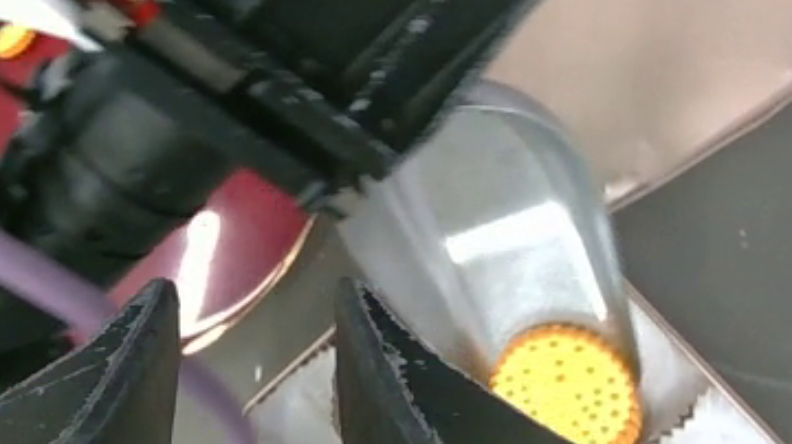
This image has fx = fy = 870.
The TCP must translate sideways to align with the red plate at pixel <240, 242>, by 0.6 inches left.
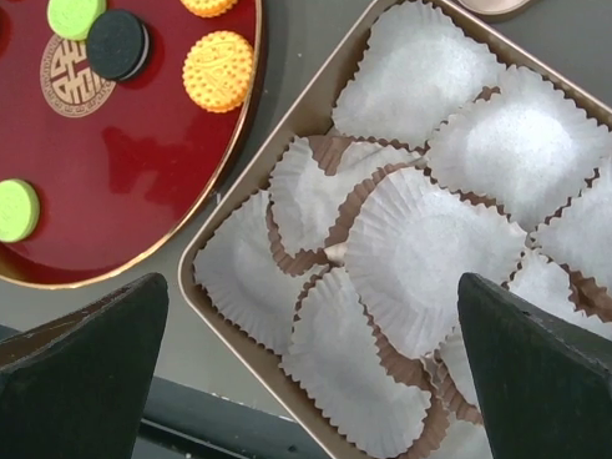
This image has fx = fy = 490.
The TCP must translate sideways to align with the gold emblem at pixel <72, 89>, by 6.7 inches left.
